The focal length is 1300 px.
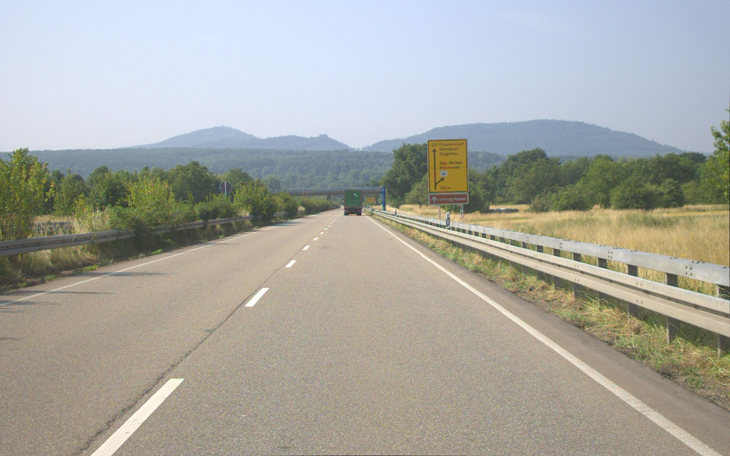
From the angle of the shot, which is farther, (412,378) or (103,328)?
(103,328)

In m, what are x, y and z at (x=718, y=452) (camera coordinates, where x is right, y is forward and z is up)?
(2.18, 8.00, -1.40)

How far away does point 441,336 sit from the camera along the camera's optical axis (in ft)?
48.9

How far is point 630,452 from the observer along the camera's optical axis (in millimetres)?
8072

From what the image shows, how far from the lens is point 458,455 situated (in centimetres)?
788

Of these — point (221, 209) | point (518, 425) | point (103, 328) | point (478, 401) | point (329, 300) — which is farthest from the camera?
point (221, 209)

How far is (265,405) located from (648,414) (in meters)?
2.85

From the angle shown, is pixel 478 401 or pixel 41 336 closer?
pixel 478 401

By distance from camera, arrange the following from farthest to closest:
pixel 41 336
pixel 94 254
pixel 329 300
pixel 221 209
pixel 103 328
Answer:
1. pixel 221 209
2. pixel 94 254
3. pixel 329 300
4. pixel 103 328
5. pixel 41 336

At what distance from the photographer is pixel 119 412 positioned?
959cm

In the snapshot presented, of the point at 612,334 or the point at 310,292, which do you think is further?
the point at 310,292

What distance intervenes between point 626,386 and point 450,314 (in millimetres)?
6866

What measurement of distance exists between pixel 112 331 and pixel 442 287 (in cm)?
876

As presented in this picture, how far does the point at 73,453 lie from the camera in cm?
795

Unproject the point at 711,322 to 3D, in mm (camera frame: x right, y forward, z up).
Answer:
(3118, 11649, -877)

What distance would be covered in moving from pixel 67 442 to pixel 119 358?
14.8ft

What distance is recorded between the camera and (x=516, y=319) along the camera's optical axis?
16.9m

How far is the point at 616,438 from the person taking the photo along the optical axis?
842 cm

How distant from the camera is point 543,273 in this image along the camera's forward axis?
2482 cm

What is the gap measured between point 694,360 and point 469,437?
4.92m

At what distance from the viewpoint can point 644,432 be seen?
8.68 m

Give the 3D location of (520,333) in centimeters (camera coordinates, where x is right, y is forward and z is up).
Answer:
(183, 1509, -127)

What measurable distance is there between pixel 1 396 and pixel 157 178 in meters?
40.2
